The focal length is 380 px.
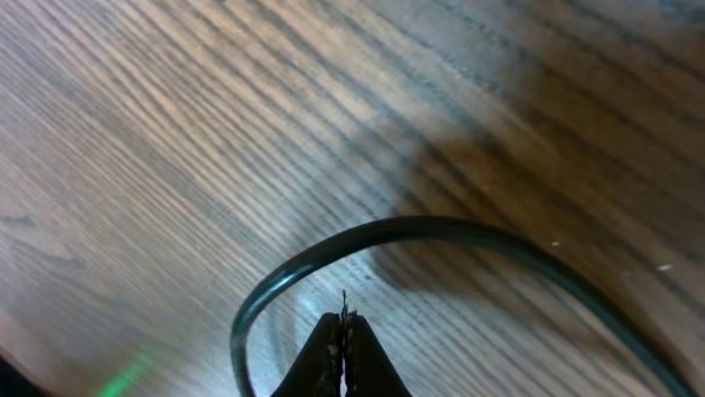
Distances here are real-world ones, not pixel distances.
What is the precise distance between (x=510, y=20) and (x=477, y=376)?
9.0cm

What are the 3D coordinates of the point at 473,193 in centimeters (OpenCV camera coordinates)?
(2.7, -0.1, 8.4)

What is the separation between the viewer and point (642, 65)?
6.3cm

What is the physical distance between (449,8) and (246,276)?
10.0 centimetres

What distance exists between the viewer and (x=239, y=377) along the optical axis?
0.151m

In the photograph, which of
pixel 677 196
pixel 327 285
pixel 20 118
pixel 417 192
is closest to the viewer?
pixel 677 196

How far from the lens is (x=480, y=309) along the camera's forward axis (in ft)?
0.316

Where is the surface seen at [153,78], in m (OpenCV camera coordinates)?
(-0.057, -0.034, 0.108)

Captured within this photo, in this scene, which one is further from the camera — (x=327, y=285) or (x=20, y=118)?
(x=20, y=118)

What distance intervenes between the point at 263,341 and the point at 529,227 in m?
0.103

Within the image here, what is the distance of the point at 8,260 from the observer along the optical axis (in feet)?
0.686

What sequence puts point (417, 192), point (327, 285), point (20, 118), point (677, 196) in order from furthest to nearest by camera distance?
point (20, 118) → point (327, 285) → point (417, 192) → point (677, 196)

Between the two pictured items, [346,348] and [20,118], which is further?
[20,118]

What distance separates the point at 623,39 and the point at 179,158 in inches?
4.47

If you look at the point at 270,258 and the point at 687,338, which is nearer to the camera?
the point at 687,338

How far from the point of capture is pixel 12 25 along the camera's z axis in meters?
0.123

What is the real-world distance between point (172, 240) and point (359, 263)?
0.074 m

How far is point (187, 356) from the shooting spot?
0.561 feet

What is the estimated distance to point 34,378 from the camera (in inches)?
11.20

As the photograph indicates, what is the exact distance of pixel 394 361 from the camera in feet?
0.384

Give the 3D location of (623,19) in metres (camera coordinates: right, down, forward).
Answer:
(0.044, -0.029, 0.062)

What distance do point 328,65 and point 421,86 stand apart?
22 millimetres

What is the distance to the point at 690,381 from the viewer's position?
0.272ft
